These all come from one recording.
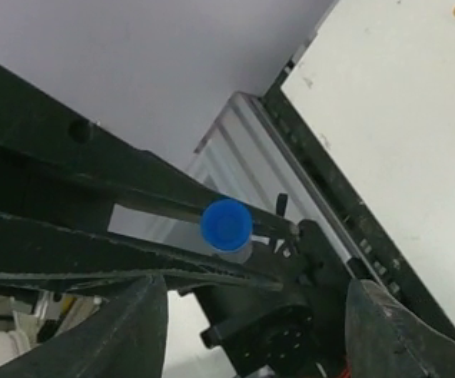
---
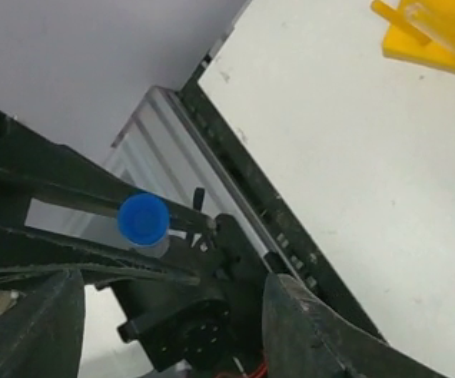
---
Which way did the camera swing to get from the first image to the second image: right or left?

right

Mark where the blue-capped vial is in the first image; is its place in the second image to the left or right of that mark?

left

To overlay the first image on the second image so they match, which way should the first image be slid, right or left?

left

